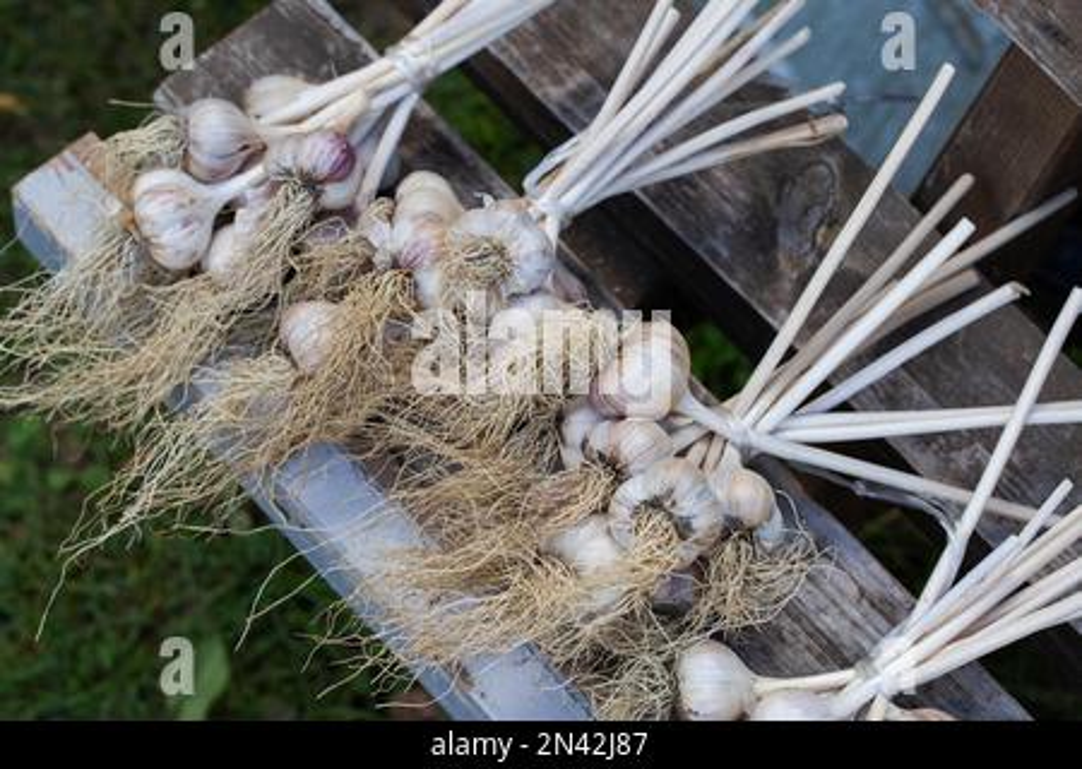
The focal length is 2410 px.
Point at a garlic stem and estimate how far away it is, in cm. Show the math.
Location: (842, 243)
Opposite edges: (736, 414), (950, 68)
Apparent size = sqrt((950 - 736)^2 + (414 - 68)^2) = 407 px
Actual size: about 17.0 cm
Depth = focal length * actual size / apparent size = 2410 * 17.0 / 407 = 100.7 cm
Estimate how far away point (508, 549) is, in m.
0.948
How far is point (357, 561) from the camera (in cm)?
96.7
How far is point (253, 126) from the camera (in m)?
1.025
